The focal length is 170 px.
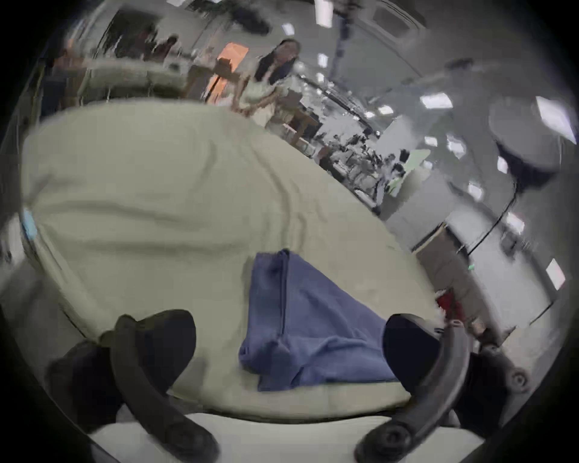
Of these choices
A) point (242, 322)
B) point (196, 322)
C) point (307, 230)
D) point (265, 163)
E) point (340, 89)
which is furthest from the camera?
point (340, 89)

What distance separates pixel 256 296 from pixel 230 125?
2.102 feet

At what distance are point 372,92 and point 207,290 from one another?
342.86 inches

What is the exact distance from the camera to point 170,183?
19.2cm

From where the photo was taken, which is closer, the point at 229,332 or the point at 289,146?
the point at 229,332

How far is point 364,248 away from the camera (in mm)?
503

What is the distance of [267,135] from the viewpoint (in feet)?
2.537

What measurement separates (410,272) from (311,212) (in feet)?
2.548

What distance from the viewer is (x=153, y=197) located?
0.159 meters

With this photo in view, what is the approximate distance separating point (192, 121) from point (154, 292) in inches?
19.72

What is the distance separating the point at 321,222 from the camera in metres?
0.416

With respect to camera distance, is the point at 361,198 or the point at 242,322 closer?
the point at 242,322

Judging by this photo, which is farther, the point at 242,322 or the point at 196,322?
the point at 242,322

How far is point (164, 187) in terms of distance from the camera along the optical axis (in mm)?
181

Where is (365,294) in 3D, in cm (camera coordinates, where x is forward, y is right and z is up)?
(32.5, 16.0, -13.2)

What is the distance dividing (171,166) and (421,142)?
23.023ft

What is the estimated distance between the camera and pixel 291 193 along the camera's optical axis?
41.8 centimetres

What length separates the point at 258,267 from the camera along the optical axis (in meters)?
0.188

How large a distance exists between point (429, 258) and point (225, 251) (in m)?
1.614

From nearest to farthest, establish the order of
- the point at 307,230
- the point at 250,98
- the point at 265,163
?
the point at 307,230 < the point at 265,163 < the point at 250,98

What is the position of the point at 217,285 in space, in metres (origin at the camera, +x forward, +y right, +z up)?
(0.151, -0.070, -0.052)

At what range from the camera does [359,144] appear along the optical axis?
3.198 metres

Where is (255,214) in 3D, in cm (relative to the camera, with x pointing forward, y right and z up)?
(26.7, -5.5, 2.7)
